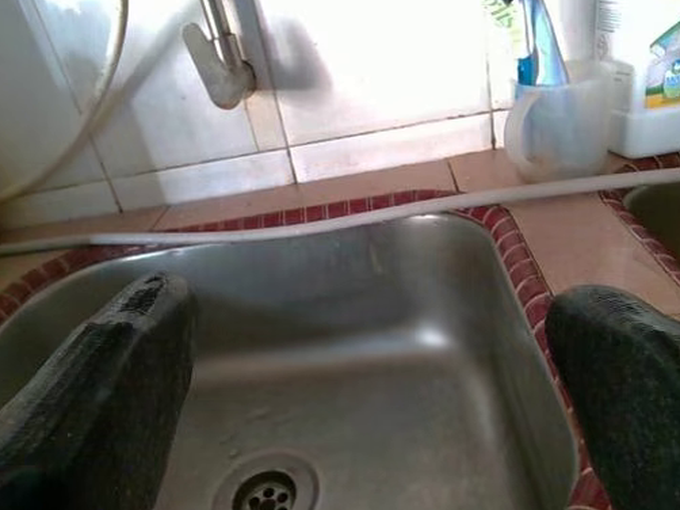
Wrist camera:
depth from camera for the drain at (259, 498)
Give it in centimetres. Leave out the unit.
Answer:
42.1
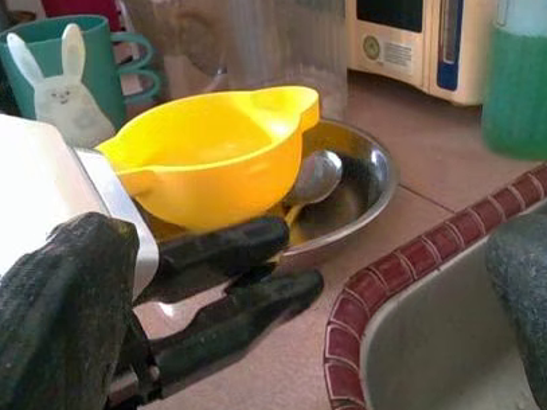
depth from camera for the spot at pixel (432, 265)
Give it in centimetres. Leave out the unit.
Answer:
28.7
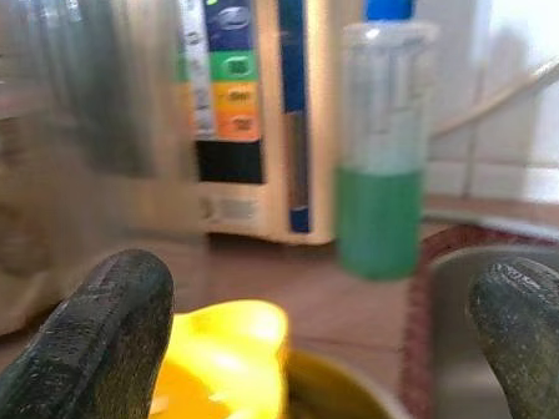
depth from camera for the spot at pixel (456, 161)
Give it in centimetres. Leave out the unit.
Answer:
49.3
